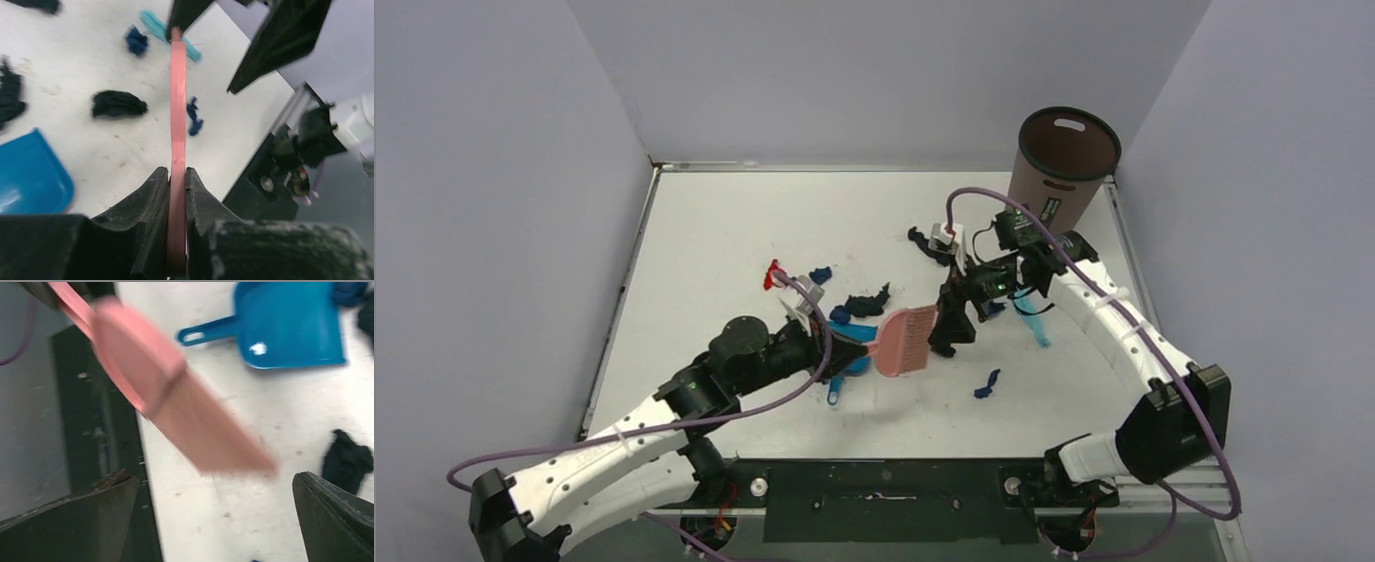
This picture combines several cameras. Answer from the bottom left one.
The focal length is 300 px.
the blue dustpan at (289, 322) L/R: right
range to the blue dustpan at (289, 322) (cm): 33
